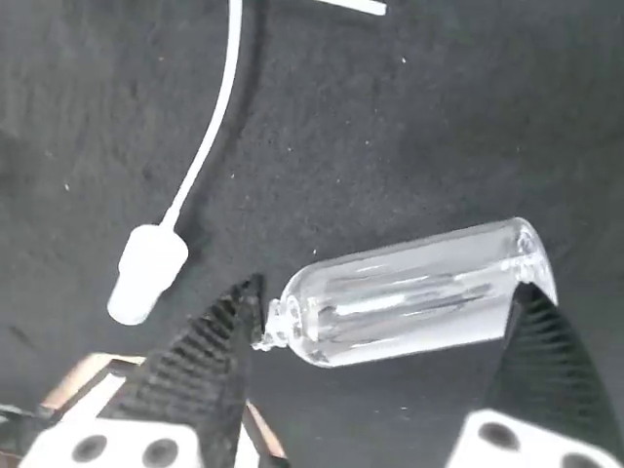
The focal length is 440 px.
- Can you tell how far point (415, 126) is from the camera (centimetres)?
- approx. 15.7 cm
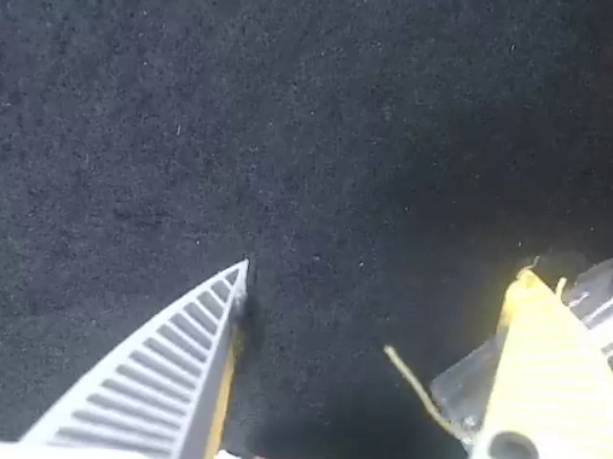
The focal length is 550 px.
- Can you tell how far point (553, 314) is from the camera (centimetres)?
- approx. 11.3 cm
